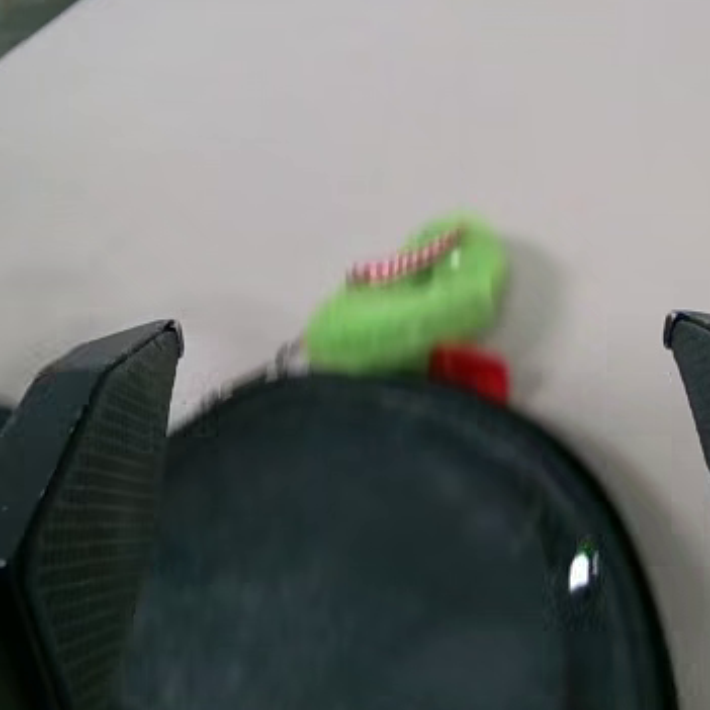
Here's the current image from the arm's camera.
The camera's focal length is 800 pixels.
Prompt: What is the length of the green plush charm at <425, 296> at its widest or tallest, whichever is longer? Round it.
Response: Tip to tip, the green plush charm at <425, 296> measures about 7 cm.

